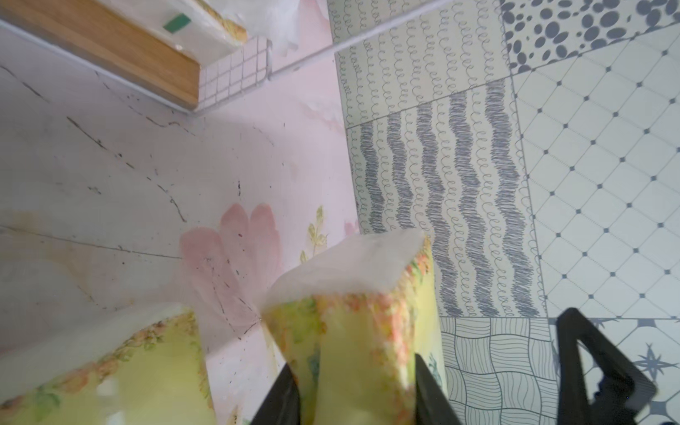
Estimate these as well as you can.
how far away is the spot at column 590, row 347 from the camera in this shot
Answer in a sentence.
The spot at column 590, row 347 lies at roughly 16.2 centimetres from the camera.
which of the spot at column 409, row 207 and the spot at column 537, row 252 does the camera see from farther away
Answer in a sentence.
From the camera's viewpoint, the farther of the spot at column 409, row 207 and the spot at column 537, row 252 is the spot at column 409, row 207.
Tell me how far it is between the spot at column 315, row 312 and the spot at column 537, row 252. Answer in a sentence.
The actual distance between the spot at column 315, row 312 and the spot at column 537, row 252 is close to 46.5 centimetres.
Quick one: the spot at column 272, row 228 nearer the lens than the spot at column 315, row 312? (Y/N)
N
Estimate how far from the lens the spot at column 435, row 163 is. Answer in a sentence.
The distance from the camera to the spot at column 435, row 163 is 48.0 centimetres.
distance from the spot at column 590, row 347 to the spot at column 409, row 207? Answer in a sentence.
The Euclidean distance from the spot at column 590, row 347 to the spot at column 409, row 207 measures 35.6 centimetres.
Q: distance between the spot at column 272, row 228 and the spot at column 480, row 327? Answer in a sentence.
Going straight from the spot at column 272, row 228 to the spot at column 480, row 327 covers 39.0 centimetres.
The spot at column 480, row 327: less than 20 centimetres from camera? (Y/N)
N
